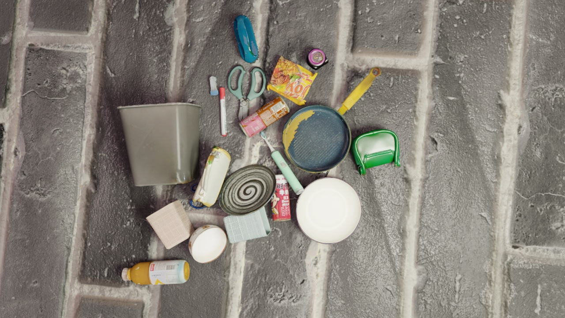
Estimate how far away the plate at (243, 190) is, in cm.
115.3
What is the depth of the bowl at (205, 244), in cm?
117.1
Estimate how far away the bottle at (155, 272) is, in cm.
118.3
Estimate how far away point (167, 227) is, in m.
1.131
